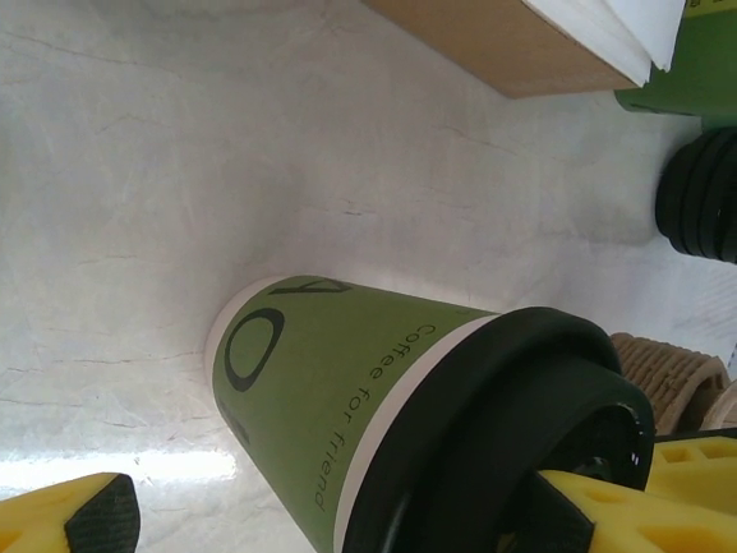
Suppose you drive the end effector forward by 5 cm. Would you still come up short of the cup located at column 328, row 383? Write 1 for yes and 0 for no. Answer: 0
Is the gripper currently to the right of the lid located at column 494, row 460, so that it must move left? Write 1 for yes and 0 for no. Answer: 0
